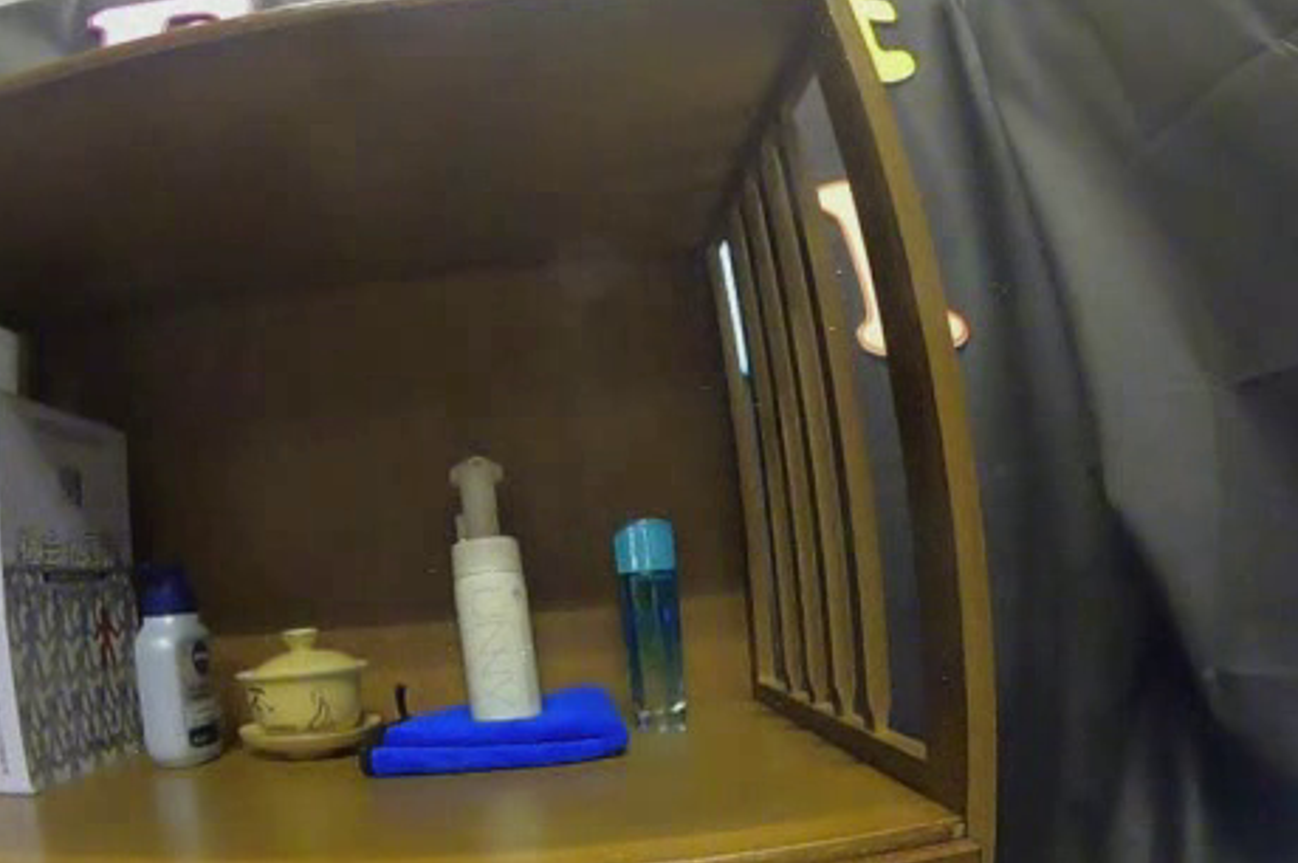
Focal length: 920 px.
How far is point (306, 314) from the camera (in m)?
0.665
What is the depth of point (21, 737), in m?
0.447
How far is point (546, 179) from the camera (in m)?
0.506
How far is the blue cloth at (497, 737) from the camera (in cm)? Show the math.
Physical size ≈ 13.6 cm
Edge pixels: (366, 759), (620, 717)
Apparent size = √((620 − 366)² + (759 − 717)²) = 257 px
Distance from the camera = focal length × physical size ÷ apparent size = 920 × 13.6 ÷ 257 = 48.7 cm
